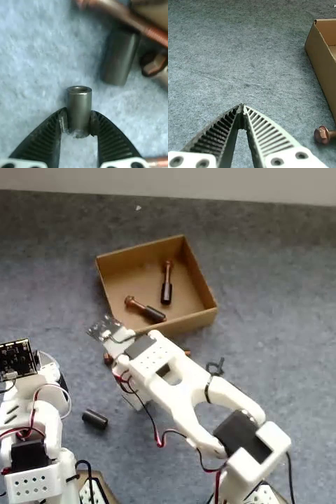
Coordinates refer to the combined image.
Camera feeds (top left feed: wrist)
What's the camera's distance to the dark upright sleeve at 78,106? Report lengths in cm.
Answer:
10.3
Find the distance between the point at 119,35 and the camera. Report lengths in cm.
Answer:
9.3
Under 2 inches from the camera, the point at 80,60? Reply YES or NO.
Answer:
NO
